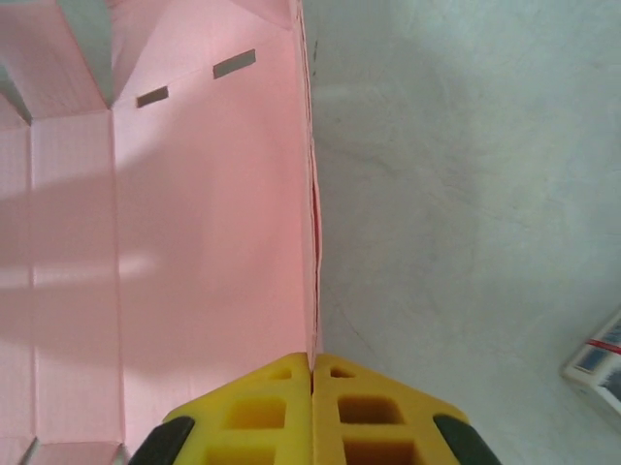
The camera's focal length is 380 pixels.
Query: Are the camera and the card located at (596, 364) separated by more than 31 centimetres?
Result: no
Query: Work out how far the spot at pixel (441, 173) is from the camera's viewpoint. [centimeters] No need to be exact.
Result: 17 centimetres
Query: What distance is the spot at pixel (81, 34) from the camera at in centimeters? No need to be exact.
Result: 18 centimetres
